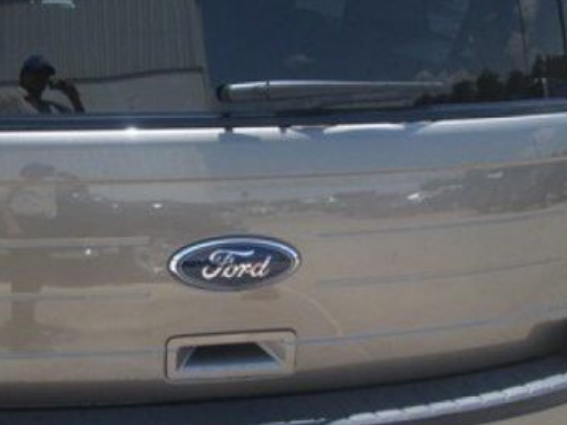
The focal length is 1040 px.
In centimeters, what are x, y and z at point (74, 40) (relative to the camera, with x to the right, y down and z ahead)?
(-43, -36, 213)

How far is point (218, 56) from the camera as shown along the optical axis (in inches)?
87.4

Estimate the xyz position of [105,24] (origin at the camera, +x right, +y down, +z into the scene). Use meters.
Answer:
(-0.37, -0.39, 2.15)

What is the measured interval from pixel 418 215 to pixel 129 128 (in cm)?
67

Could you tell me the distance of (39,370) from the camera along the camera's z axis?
2.13 metres

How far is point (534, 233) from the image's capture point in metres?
2.50

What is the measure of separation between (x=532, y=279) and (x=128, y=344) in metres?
0.99

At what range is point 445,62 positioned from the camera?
2.44m

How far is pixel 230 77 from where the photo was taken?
2.22 meters

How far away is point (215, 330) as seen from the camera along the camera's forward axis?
221cm

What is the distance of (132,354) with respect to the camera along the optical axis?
85.7 inches

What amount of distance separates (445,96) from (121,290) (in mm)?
862

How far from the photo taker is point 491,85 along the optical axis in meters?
2.48

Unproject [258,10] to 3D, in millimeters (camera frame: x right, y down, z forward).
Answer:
(-55, -438, 2274)

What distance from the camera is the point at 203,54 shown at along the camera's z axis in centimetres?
221

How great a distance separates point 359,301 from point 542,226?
1.62 feet

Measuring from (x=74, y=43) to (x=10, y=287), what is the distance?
0.52 meters

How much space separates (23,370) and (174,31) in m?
0.79
